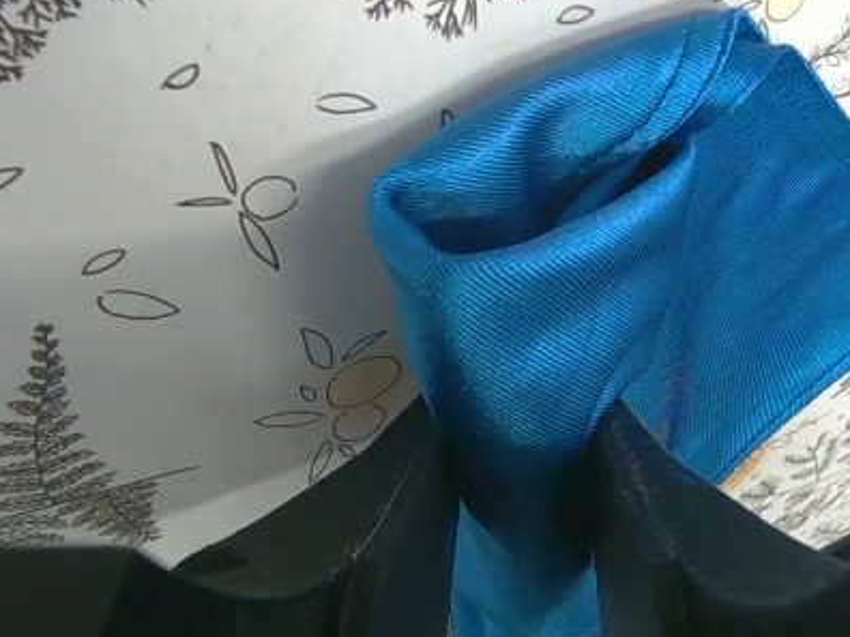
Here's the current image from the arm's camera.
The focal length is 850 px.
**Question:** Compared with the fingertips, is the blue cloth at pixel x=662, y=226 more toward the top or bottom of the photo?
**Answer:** Top.

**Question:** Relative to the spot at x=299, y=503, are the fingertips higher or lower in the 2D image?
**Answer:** Higher.

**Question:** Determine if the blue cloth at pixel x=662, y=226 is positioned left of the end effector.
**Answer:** No.

